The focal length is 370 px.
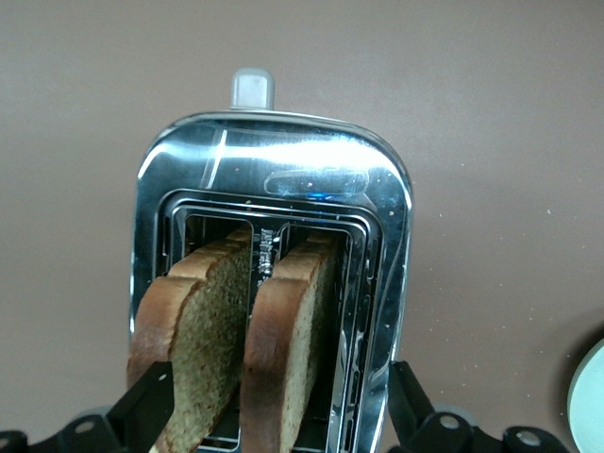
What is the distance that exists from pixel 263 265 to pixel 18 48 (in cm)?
37.6

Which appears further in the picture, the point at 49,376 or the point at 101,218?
the point at 49,376

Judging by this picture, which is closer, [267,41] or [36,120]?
[267,41]

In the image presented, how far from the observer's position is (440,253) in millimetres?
372

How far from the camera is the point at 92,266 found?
1.309 feet

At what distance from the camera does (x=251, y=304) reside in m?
0.198

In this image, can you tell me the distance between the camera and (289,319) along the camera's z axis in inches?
6.22

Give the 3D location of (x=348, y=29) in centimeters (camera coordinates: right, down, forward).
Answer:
(4.1, -19.0, 34.3)

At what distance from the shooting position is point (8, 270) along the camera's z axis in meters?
0.406

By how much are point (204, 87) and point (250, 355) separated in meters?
0.294

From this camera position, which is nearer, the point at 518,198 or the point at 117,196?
the point at 518,198

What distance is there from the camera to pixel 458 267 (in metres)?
0.373

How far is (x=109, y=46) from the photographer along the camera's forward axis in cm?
36.0

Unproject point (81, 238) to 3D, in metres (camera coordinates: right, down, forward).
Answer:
(-0.243, 0.008, 0.395)

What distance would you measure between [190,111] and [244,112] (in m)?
0.205

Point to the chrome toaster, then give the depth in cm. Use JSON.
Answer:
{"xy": [275, 180], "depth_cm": 18.5}

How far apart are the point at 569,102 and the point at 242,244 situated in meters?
0.334

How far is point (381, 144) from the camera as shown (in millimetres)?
184
